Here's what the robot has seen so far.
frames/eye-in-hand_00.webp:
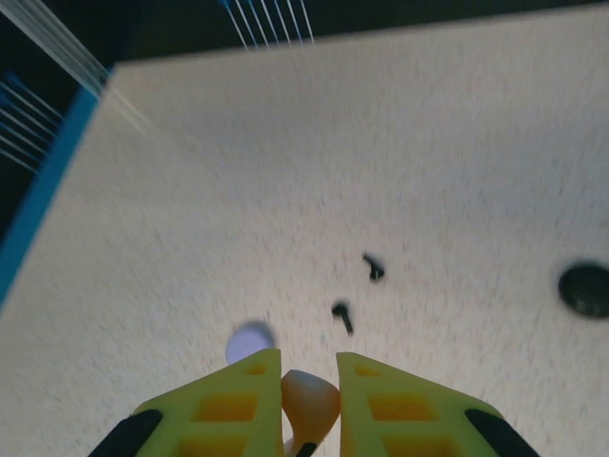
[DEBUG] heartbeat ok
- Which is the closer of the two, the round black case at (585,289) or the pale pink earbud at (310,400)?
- That's the pale pink earbud.
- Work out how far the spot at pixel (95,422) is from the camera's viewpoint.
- Its depth is about 40.1 cm.
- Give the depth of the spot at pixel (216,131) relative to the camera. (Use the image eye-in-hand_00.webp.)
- 52.9 cm from the camera.
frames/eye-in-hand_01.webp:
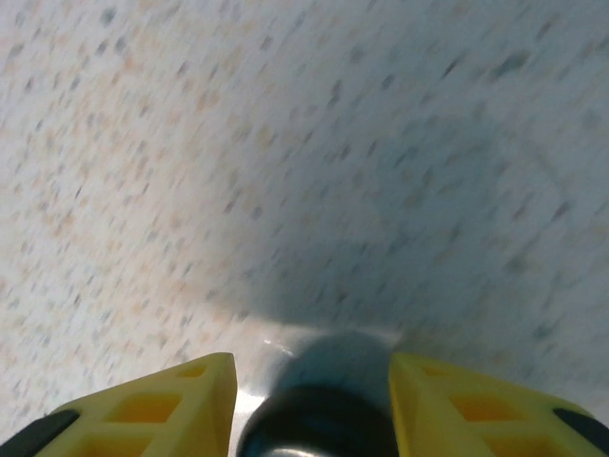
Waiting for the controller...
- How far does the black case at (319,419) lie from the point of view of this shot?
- Estimated at 9.4 cm.
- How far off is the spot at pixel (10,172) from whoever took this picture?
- Roughly 13.0 cm.
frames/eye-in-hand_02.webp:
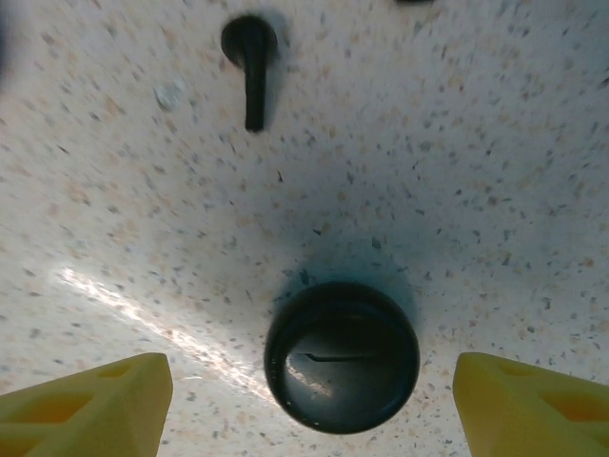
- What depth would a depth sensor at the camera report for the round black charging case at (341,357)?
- Around 11.3 cm.
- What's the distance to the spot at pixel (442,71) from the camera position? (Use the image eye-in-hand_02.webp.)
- Its depth is about 11.6 cm.
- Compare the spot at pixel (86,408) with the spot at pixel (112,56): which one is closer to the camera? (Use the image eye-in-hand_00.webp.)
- Going with the spot at pixel (86,408).
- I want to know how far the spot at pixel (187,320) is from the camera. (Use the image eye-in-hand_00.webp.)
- Looks like 42.0 cm.
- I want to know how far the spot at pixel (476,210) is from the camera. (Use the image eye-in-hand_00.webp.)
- The depth is 37.8 cm.
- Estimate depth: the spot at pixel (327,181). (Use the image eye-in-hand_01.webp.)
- It's roughly 9.6 cm from the lens.
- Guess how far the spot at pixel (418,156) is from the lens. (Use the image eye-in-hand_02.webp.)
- Its depth is about 12.0 cm.
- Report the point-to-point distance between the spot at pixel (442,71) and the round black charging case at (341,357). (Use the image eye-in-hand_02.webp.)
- About 9.4 cm apart.
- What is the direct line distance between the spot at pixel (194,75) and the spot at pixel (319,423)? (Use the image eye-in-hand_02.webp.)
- ~11.5 cm
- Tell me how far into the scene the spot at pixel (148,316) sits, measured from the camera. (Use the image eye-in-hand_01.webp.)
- It's about 12.1 cm away.
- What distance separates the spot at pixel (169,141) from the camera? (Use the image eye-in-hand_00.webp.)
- The depth is 54.8 cm.
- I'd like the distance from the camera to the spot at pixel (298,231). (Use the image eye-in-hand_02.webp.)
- The depth is 12.4 cm.
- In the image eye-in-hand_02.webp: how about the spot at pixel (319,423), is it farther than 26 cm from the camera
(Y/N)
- N.
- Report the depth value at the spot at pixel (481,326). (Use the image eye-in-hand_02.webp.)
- It's 13.0 cm away.
